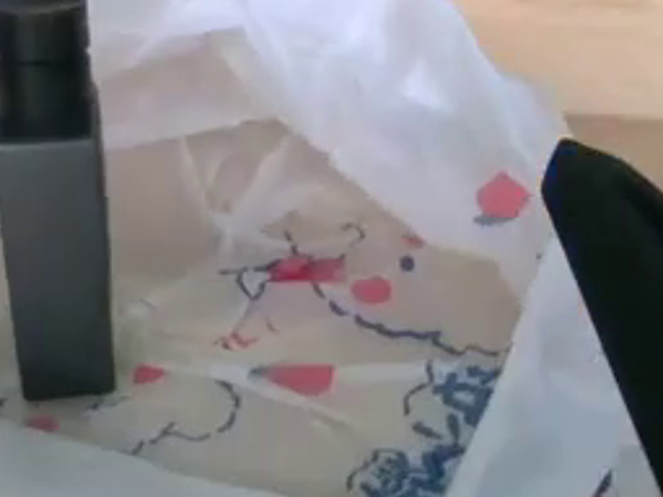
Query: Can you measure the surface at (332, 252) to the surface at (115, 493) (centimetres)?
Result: 16.3
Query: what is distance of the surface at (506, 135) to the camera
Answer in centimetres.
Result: 34.1
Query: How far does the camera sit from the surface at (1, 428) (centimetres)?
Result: 26.9
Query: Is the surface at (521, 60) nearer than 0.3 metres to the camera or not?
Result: nope
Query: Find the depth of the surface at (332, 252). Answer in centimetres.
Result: 38.8
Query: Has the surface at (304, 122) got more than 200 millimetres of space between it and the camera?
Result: yep
